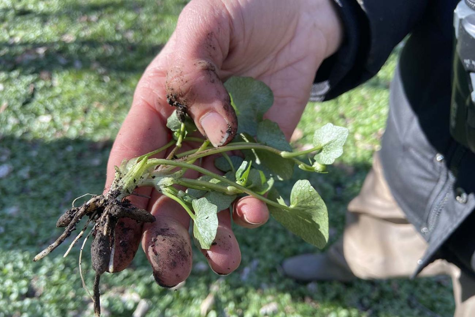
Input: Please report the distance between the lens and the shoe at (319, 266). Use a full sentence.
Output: From the viewpoint of this photo, the shoe at (319, 266) is 131.7 cm away.
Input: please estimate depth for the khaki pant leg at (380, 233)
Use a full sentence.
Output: The distance from the camera to the khaki pant leg at (380, 233) is 110.5 cm.
